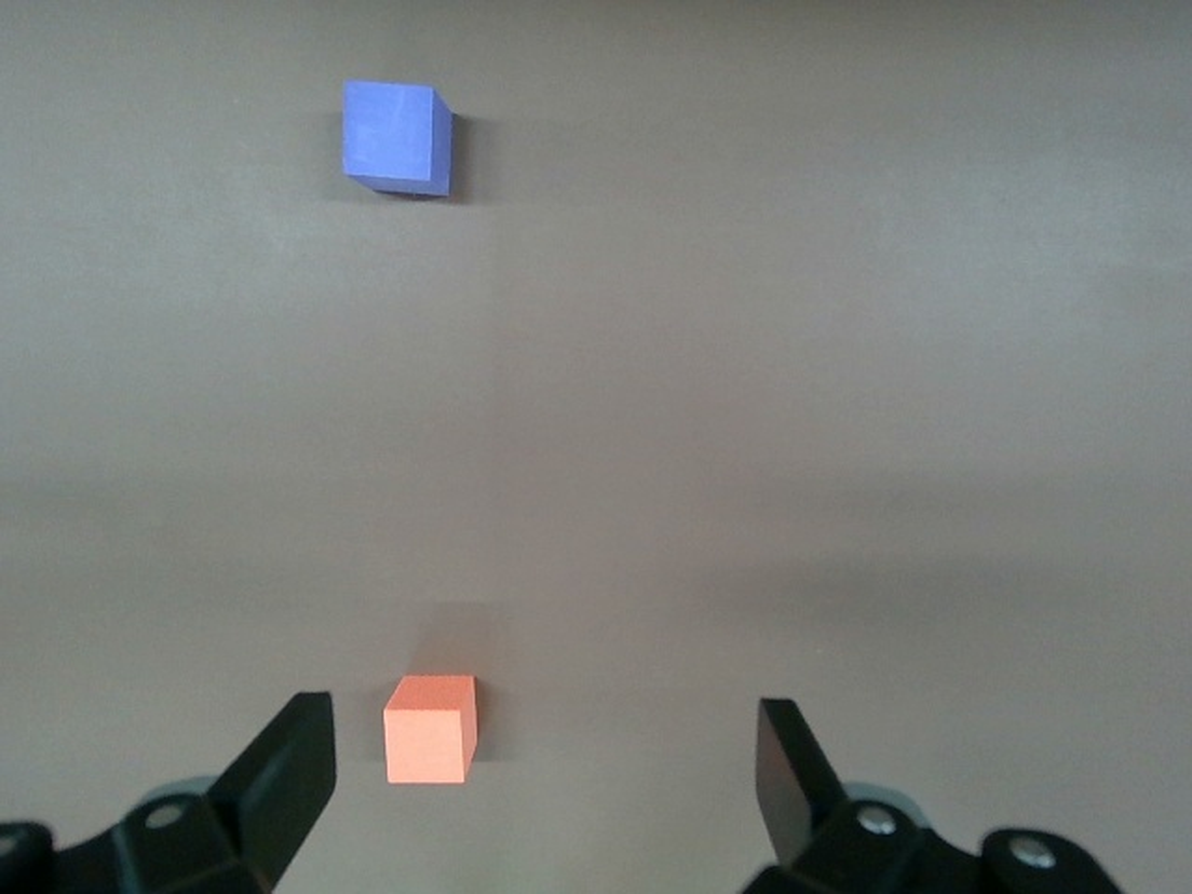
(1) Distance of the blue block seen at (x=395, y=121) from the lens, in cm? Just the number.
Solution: 47.9
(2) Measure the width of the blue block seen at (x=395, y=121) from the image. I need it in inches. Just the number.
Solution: 2.8
